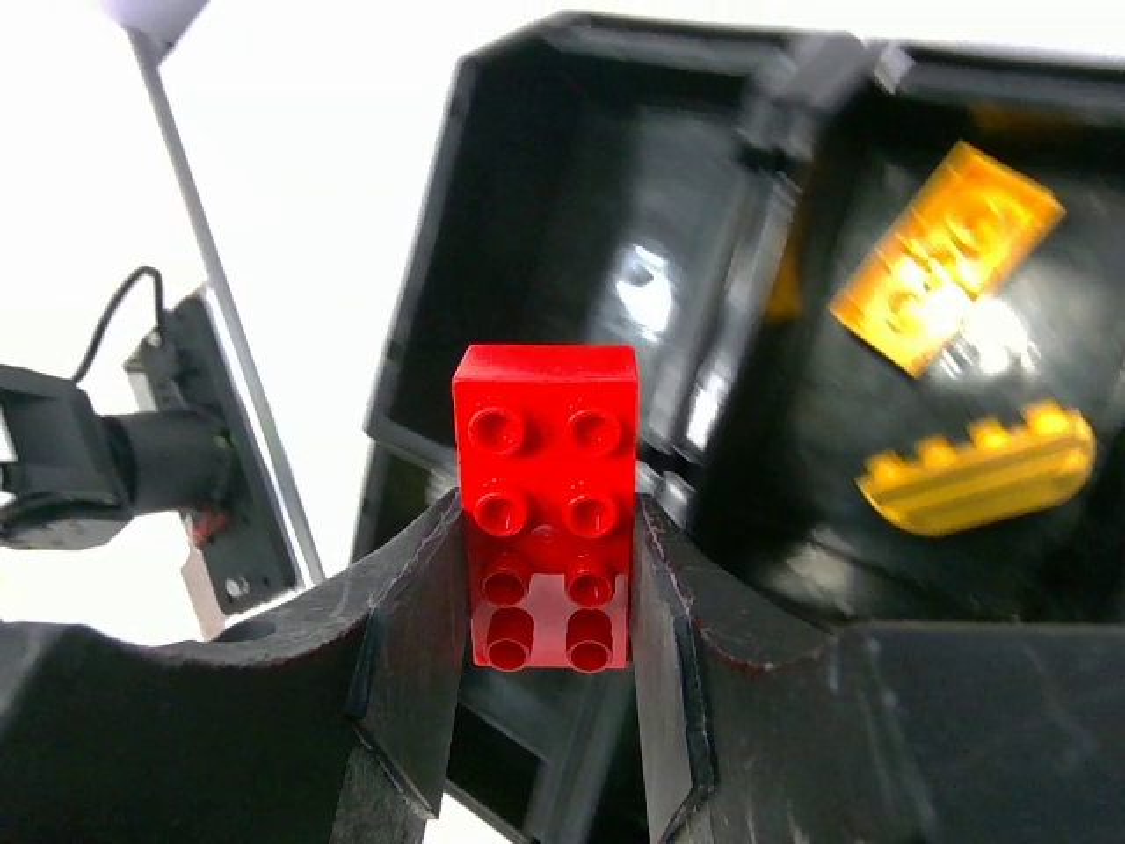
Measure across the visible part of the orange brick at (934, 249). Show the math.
Physical size ≈ 3.6 cm
Edge pixels: (898, 220), (989, 292)
Size in the image = √((989 − 898)² + (292 − 220)²) = 116 px
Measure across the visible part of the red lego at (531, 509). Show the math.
Physical size ≈ 3.2 cm
Edge pixels: (463, 509), (633, 509)
Size in the image = 633 − 463 = 170 px
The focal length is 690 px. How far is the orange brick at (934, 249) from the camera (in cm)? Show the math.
Depth = focal length × physical size / size in the image = 690 × 3.6 / 116 = 21.4 cm
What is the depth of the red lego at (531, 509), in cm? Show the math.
Depth = focal length × physical size / size in the image = 690 × 3.2 / 170 = 13.0 cm
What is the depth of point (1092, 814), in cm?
2.9
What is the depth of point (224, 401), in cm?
42.7
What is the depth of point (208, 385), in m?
0.432
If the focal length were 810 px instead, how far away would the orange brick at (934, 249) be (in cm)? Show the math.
Depth = focal length × physical size / size in the image = 810 × 3.6 / 116 = 25.1 cm
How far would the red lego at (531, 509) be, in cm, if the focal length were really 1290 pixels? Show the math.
Depth = focal length × physical size / size in the image = 1290 × 3.2 / 170 = 24.3 cm
